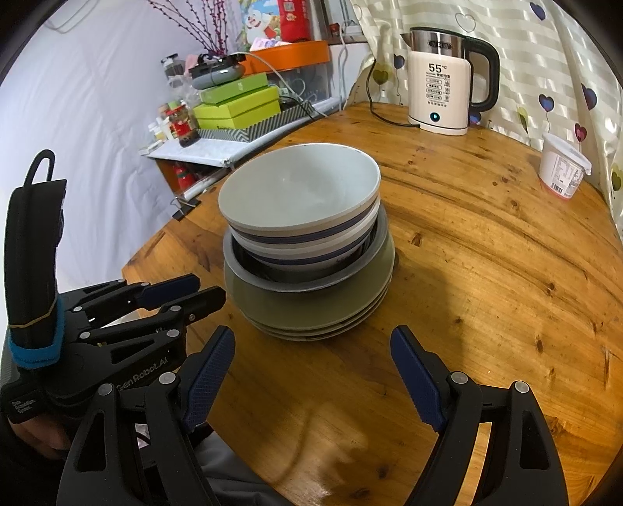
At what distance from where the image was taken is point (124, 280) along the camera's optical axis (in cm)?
15.4

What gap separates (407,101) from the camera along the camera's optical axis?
0.515m

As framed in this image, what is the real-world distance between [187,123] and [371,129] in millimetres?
538

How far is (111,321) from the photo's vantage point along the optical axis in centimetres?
12.7

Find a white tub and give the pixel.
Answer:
(563, 169)

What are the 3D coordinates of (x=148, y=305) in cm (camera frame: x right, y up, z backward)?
(-12.3, -3.1, -15.0)

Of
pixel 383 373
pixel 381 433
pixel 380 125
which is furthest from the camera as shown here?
pixel 380 125

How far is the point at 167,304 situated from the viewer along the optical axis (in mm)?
133

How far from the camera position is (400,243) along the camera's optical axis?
0.232 metres

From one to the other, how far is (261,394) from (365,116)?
0.592 meters

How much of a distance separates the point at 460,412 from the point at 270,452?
0.143m

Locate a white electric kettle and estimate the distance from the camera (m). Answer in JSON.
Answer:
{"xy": [440, 93], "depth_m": 0.327}

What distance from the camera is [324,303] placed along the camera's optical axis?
16.6 cm

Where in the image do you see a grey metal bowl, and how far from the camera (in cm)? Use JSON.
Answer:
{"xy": [304, 282], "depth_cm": 14.6}

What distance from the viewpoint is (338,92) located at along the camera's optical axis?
65.0 centimetres

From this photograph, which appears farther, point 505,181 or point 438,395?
point 505,181

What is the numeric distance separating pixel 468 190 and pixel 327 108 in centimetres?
54.3

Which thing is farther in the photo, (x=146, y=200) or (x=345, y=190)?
(x=146, y=200)

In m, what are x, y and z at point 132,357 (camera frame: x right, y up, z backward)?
(-0.081, -0.043, -0.080)

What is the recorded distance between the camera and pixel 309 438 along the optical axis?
13.7cm
